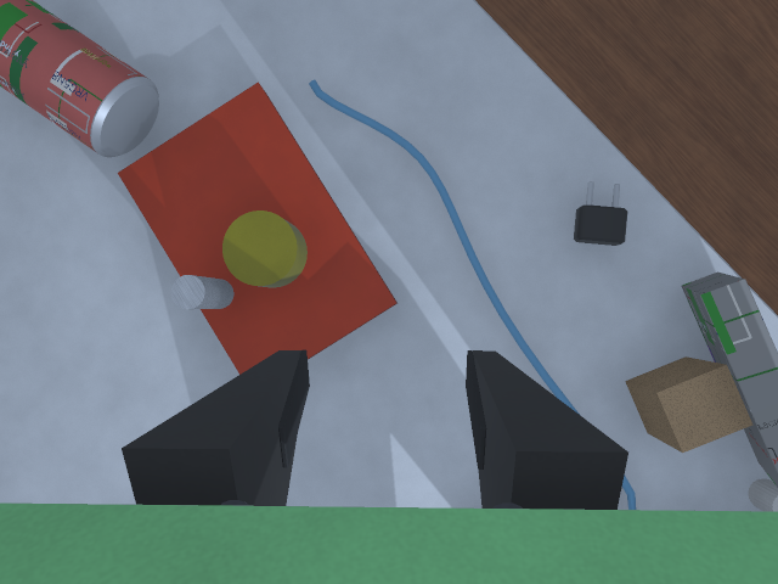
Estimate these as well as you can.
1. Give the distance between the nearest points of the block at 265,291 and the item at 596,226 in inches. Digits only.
6
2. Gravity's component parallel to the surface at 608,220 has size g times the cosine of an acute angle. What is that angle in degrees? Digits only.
90
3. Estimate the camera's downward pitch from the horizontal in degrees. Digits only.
87
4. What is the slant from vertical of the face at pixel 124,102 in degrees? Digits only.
1
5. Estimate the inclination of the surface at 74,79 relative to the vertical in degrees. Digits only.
86
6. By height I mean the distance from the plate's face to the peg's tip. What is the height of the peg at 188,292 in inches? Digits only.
2
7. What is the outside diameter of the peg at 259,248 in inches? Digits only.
2
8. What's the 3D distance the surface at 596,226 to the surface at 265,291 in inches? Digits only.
10
